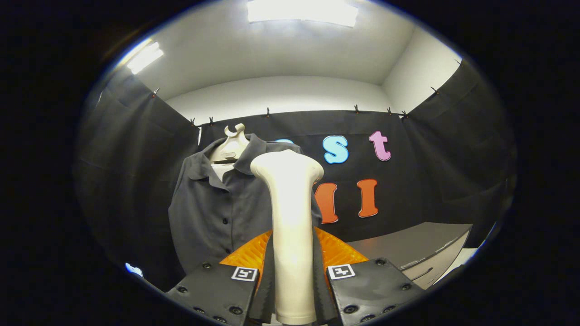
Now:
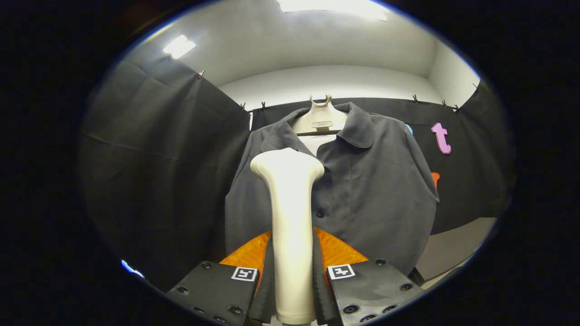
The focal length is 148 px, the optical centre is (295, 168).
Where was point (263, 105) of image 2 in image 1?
[211, 120]
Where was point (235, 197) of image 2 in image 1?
[176, 209]
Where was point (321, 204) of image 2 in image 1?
[224, 215]
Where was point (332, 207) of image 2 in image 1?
[231, 217]
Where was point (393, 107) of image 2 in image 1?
[330, 119]
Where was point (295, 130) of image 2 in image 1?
[212, 159]
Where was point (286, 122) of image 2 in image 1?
[203, 153]
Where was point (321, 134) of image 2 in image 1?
[229, 162]
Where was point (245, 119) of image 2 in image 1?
[194, 134]
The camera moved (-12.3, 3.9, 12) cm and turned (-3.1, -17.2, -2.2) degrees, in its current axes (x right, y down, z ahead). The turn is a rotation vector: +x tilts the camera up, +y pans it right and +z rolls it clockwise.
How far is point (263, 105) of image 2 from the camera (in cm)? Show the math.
In image 1: (211, 120)
Lens distortion: too large to triangulate
Estimated depth ~ 139.4 cm
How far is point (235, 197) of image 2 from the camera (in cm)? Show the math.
In image 1: (176, 209)
Lens distortion: too large to triangulate
Estimated depth ~ 29.1 cm
